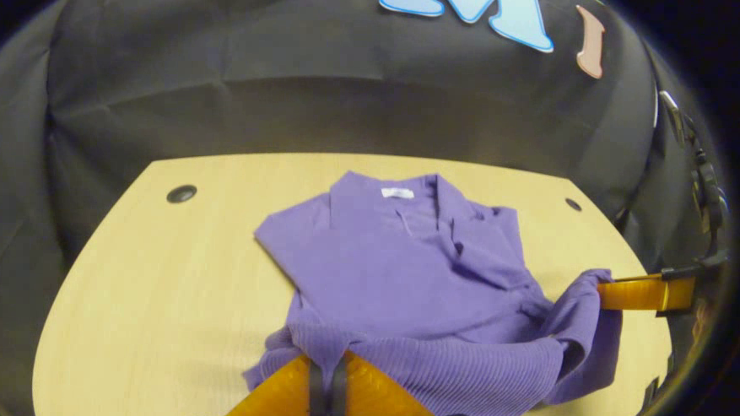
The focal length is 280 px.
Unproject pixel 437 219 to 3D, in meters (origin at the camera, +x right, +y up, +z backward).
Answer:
(0.102, -0.018, -0.398)

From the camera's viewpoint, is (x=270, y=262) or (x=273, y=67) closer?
(x=270, y=262)

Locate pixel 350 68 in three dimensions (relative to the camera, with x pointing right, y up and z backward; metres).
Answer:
(-0.026, 0.317, -0.475)

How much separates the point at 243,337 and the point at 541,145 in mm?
750

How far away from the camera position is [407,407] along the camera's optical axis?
7.5 centimetres

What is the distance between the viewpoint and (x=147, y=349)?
176mm

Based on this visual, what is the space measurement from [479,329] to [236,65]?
25.43 inches

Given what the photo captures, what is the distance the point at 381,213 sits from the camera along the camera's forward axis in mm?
401

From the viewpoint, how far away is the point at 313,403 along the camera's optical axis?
7.5cm

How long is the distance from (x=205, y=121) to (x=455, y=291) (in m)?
0.605

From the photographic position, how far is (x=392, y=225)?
382 mm

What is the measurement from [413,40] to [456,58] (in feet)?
0.293

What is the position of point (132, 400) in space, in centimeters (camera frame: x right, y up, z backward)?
(-23.0, -21.5, -11.7)

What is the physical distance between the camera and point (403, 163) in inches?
22.91

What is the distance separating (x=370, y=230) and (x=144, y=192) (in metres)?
0.473

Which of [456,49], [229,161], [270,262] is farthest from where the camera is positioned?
[229,161]

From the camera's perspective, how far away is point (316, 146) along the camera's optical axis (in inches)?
22.50

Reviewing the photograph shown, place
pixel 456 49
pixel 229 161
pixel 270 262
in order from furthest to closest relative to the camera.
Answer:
pixel 229 161 → pixel 456 49 → pixel 270 262

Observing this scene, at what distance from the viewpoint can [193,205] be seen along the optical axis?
0.407 metres

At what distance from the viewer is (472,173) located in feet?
1.924

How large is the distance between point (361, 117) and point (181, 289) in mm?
482

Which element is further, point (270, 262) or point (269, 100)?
point (269, 100)
